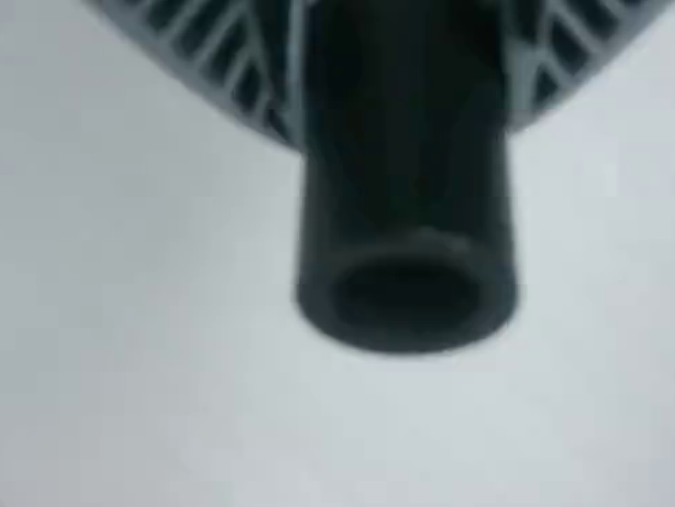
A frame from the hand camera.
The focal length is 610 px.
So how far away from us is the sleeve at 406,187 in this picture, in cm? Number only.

5.8

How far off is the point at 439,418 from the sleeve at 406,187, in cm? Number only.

19.8

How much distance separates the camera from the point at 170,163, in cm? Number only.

25.2

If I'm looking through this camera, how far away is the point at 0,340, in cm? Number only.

23.3

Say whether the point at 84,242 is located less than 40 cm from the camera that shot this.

Yes

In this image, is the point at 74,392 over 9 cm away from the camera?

Yes

